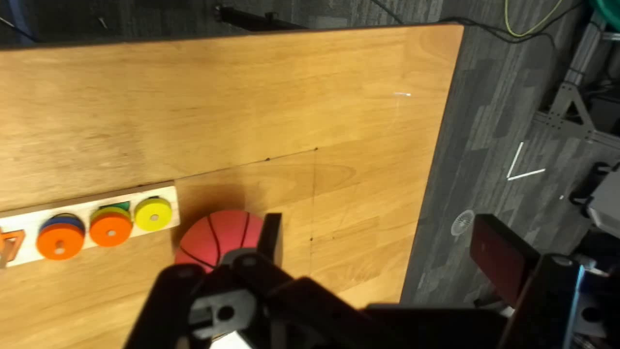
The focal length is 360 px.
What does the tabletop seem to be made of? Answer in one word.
Wood
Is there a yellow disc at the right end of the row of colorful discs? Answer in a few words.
Yes, there is.
For this image, determine the depth of the spot at (x=82, y=38).
about 108 centimeters
What's the distance from my viewpoint to the spot at (x=548, y=175)?
about 283 centimeters
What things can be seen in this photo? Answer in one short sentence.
A table with a ball and a toy with colorful discs on it, a dark gripper, and a gray floor with cables.
